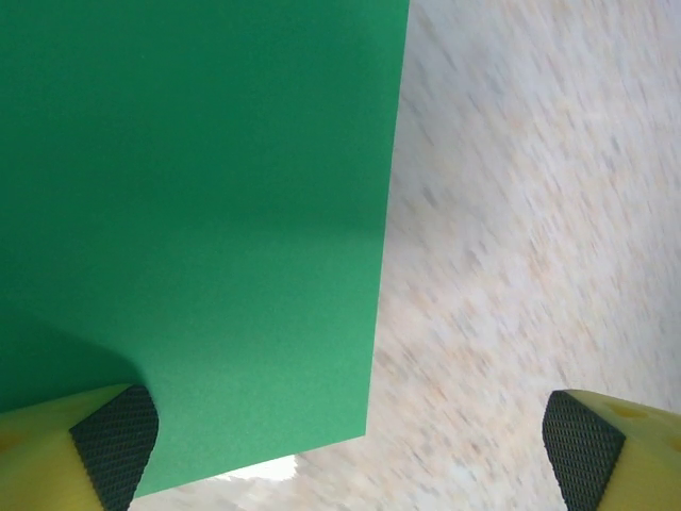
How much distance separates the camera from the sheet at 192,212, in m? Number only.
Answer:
0.091
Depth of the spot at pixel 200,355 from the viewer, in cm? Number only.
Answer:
9.7
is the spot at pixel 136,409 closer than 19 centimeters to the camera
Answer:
Yes
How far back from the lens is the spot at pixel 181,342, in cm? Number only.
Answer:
9.5
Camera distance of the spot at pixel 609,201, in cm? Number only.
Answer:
18.5
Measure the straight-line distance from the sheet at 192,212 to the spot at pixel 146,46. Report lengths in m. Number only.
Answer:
0.034
